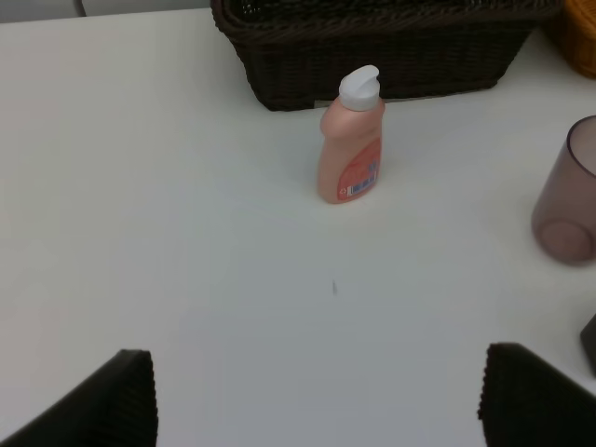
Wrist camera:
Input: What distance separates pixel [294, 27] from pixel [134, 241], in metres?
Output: 0.215
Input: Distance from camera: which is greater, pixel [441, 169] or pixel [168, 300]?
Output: pixel [441, 169]
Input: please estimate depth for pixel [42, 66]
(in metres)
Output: 0.607
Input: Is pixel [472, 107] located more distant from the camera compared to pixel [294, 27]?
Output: yep
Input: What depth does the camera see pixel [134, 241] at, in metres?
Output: 0.463
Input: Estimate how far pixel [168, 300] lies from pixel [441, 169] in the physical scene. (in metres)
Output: 0.268
